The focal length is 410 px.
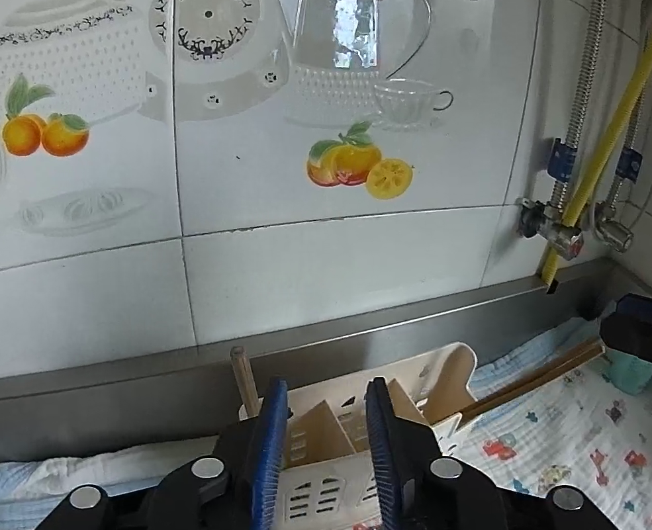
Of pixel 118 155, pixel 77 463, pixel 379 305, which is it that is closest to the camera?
pixel 118 155

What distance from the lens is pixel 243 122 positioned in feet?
0.895

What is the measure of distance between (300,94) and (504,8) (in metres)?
0.214

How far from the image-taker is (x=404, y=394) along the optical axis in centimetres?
30.5

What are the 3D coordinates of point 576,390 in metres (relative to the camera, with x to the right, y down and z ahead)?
(0.348, 0.169, 0.468)

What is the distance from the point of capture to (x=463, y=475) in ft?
0.230

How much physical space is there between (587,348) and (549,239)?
19.9 cm

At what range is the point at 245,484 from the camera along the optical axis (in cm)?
6.9

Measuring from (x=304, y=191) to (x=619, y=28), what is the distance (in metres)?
0.463

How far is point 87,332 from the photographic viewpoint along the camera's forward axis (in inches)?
11.79

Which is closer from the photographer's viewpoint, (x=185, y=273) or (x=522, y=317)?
(x=185, y=273)

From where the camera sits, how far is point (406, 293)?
424 millimetres

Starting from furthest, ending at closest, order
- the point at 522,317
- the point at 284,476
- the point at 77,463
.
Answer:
the point at 522,317 > the point at 77,463 > the point at 284,476

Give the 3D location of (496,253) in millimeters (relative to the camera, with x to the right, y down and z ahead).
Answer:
(201, -15, 453)

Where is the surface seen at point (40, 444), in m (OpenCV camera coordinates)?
(-0.280, 0.170, 0.297)

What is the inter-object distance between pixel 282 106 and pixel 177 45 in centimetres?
8.8

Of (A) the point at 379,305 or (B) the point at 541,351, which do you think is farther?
(B) the point at 541,351

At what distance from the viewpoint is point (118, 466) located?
313 millimetres

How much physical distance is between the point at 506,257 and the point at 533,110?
181 mm

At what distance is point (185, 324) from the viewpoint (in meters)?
0.336

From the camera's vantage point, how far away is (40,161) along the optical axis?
22.3 cm

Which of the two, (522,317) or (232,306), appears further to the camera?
(522,317)

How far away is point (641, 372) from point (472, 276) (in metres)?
0.311
